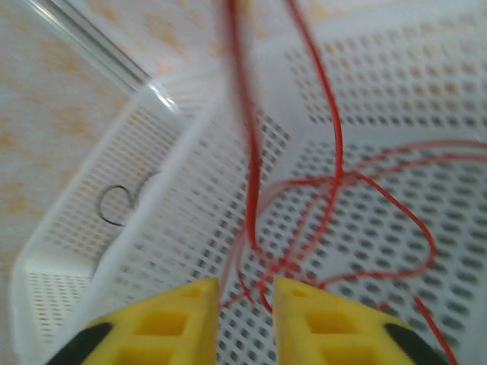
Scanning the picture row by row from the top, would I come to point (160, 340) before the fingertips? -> No.
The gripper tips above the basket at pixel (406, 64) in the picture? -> No.
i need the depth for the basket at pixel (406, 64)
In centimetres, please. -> Estimated at 21.0 centimetres.
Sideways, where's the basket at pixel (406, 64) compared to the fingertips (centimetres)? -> Roughly 11.4 centimetres right.
